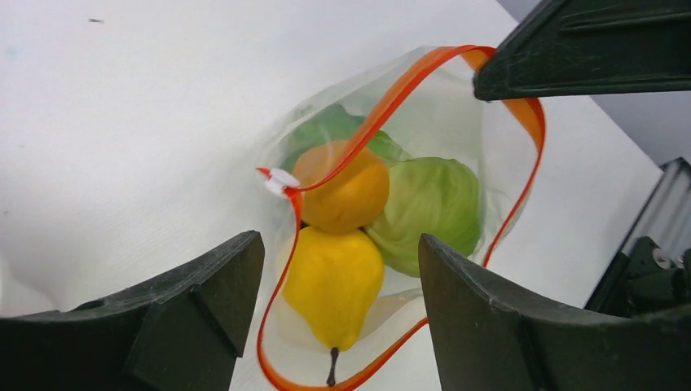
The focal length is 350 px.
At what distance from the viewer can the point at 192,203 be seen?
1.145 ft

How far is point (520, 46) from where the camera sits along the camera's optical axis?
13.4 centimetres

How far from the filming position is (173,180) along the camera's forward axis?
13.83 inches

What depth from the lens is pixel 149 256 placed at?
32.1 cm

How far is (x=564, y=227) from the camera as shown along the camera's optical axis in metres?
0.480

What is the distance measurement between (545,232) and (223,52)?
468 mm

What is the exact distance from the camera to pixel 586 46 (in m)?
0.130

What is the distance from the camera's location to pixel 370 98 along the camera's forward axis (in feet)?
1.496

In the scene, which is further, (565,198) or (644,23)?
(565,198)

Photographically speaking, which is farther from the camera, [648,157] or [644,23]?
[648,157]

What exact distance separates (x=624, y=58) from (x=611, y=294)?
1.458 feet

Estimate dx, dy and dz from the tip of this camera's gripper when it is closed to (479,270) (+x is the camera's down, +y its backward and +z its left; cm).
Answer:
(0.3, 4.9, -4.1)

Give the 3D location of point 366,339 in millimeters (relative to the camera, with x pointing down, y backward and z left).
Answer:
(139, -352, -16)

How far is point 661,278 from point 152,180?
595 millimetres

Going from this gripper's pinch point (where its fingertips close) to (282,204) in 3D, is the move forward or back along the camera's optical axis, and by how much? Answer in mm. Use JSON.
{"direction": "forward", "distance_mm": 226}

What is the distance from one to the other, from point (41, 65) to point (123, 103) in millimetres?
84

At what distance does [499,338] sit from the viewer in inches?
2.55

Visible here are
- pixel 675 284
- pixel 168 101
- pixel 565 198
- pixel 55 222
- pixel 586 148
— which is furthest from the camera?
pixel 586 148

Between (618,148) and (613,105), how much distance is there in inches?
3.37

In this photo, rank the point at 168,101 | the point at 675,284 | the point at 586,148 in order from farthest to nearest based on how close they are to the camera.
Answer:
the point at 586,148, the point at 675,284, the point at 168,101

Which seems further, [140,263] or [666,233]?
[666,233]

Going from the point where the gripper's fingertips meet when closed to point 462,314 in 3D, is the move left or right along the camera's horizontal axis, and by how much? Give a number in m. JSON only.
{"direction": "right", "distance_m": 0.032}

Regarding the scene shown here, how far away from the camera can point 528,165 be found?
0.499m

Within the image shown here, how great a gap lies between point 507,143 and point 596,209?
0.541 ft

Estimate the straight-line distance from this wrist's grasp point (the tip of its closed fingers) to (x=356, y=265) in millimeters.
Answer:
101

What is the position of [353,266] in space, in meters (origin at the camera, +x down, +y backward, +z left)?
(0.046, -0.245, -0.002)

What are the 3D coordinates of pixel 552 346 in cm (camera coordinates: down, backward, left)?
(2.0, -4.8, -2.8)
